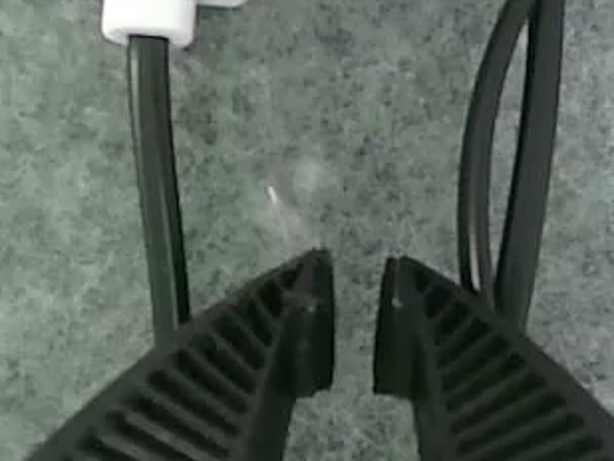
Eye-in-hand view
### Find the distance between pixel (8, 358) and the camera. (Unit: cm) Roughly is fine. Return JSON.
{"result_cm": 14}

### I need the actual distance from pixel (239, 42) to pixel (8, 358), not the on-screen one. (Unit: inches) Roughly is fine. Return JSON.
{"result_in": 2}

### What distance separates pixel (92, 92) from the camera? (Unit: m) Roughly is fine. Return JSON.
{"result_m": 0.14}

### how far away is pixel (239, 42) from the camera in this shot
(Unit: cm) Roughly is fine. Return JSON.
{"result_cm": 14}

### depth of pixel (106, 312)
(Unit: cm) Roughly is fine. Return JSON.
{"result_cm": 14}

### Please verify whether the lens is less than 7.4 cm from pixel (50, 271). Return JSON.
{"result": false}

